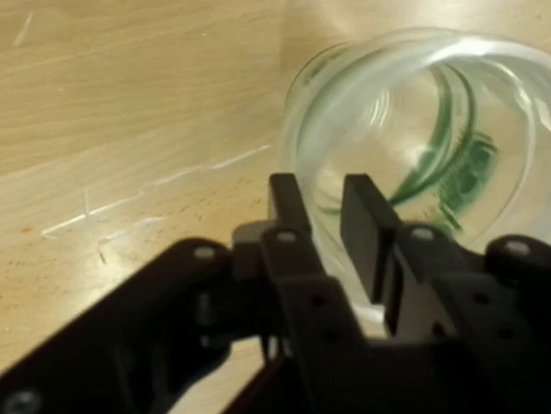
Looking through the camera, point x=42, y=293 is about 13 inches away.
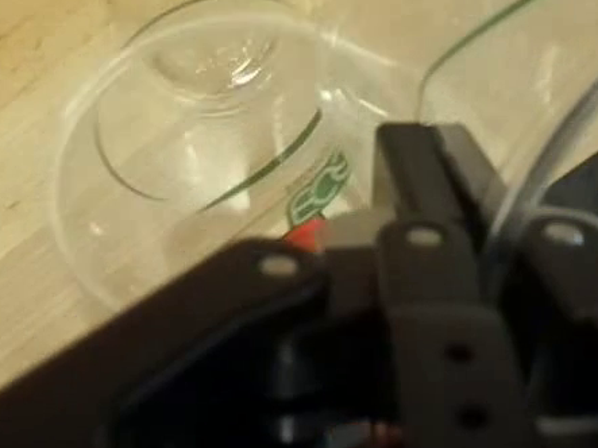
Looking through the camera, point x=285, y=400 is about 5 inches away.
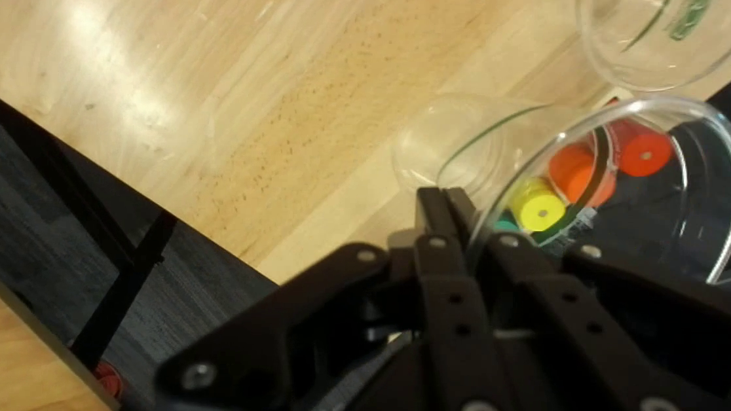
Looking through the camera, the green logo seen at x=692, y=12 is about 14 inches away.
